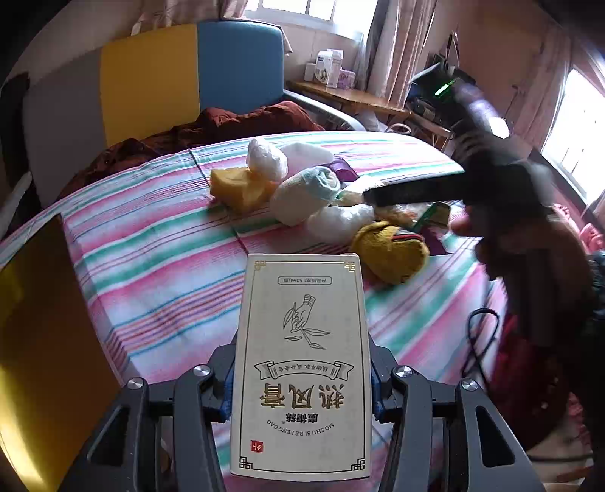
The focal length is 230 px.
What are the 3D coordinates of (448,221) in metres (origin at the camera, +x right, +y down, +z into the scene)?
(0.177, -0.052, 0.235)

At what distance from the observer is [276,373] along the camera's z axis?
0.079 m

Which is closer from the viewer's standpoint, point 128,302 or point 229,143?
point 128,302

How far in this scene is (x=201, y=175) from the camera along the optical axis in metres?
0.300

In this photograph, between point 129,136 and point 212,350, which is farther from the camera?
point 129,136

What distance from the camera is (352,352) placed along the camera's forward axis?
0.274ft

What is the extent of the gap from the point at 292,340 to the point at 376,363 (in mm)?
36

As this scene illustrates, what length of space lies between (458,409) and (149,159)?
0.690m

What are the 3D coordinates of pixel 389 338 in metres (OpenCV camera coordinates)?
(0.077, 0.064, 0.185)

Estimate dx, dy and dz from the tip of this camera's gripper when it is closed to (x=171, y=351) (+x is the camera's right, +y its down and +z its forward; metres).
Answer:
(-0.099, 0.032, 0.018)

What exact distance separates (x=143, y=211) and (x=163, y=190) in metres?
0.046

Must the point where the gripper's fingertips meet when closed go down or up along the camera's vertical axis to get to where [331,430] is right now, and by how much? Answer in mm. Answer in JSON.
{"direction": "down", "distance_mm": 24}

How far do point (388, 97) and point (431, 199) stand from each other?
1625 millimetres

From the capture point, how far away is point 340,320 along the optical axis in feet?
0.298

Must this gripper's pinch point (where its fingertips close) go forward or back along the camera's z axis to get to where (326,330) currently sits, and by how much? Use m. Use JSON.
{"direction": "back", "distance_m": 0.042}

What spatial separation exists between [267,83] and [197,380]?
3.450ft

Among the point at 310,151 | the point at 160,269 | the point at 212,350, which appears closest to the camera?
the point at 212,350

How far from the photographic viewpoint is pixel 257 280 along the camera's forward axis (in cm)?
10.2

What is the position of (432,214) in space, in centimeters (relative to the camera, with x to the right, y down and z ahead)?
(15.3, -5.9, 23.4)

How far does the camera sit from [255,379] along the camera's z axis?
0.077 meters

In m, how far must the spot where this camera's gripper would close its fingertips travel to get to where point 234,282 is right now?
0.090

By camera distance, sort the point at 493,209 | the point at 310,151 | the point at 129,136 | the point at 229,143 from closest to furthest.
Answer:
the point at 493,209 → the point at 310,151 → the point at 229,143 → the point at 129,136

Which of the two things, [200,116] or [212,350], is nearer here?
[212,350]

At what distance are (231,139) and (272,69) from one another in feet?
1.727

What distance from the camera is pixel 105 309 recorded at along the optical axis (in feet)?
0.508

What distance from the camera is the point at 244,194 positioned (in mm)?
237

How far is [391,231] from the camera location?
21.7 cm
